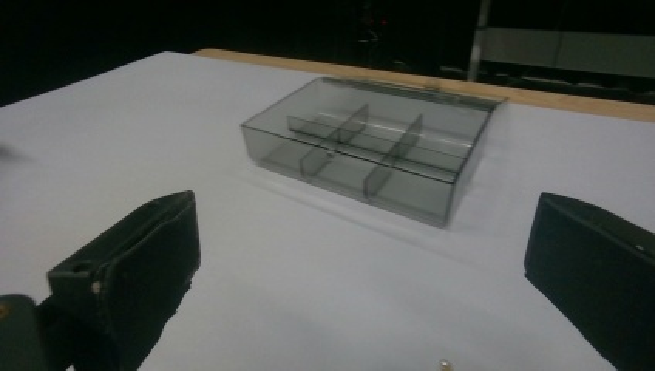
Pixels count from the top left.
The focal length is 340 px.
Can you tell me whether the spot at pixel (164, 215) or the spot at pixel (223, 107) is closer to the camera? Answer in JSON. Answer: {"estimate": "spot at pixel (164, 215)"}
How far is it from the spot at pixel (325, 125) over to the spot at pixel (357, 330)? Answer in m. Answer in JSON. Answer: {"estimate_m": 0.223}
The spot at pixel (487, 149): more than 0.5 meters from the lens or not? Answer in JSON. Answer: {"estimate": false}
What's farther from the viewpoint: the spot at pixel (564, 333) or the spot at pixel (79, 156)? Answer in JSON. Answer: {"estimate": "spot at pixel (79, 156)"}
How much farther than the spot at pixel (357, 330) is the spot at pixel (325, 125) from the camera? Answer in m. Answer in JSON. Answer: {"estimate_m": 0.170}
dist the spot at pixel (564, 333) to the spot at pixel (164, 215)? Answer in m. Answer in JSON. Answer: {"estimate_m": 0.201}
